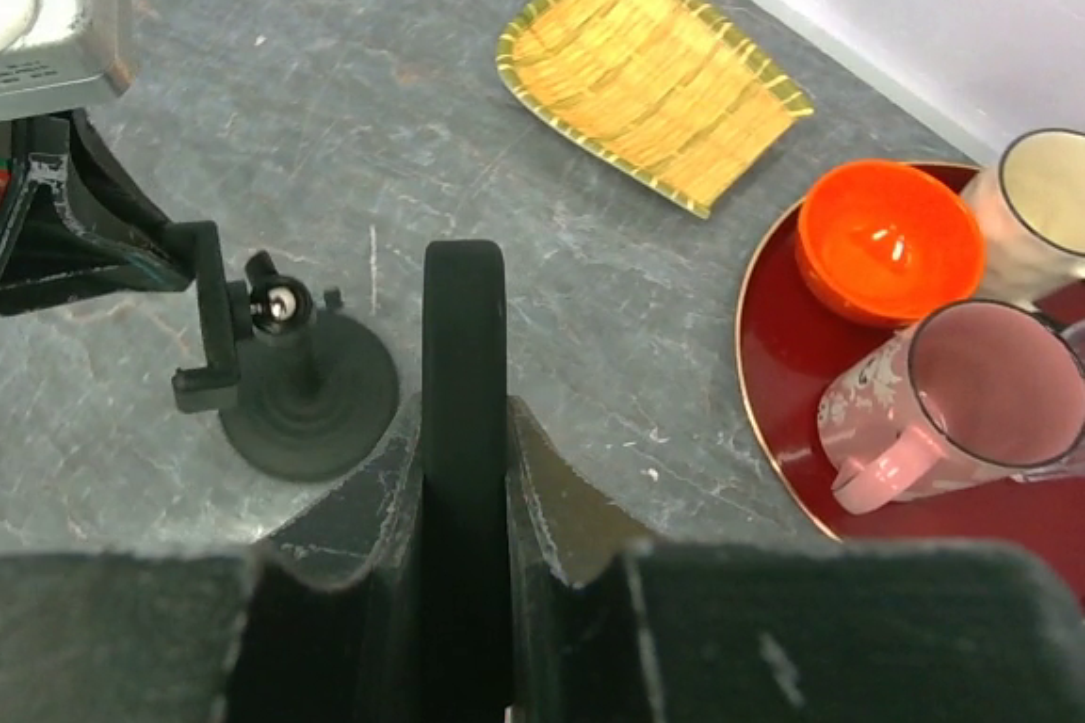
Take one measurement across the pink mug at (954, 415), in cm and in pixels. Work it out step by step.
Real size ~ 8.7 cm
Edge pixels: (930, 314), (971, 484)
Size in the image = sqrt((971 - 930)**2 + (484 - 314)**2) = 175 px
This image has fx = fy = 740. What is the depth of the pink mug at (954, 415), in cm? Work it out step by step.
Depth = focal length * real size / size in the image = 740 * 8.7 / 175 = 36.8 cm
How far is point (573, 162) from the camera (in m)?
0.548
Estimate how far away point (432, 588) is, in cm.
10.0
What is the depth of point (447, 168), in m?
0.547
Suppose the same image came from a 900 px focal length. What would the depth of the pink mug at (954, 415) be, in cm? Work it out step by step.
Depth = focal length * real size / size in the image = 900 * 8.7 / 175 = 44.7 cm
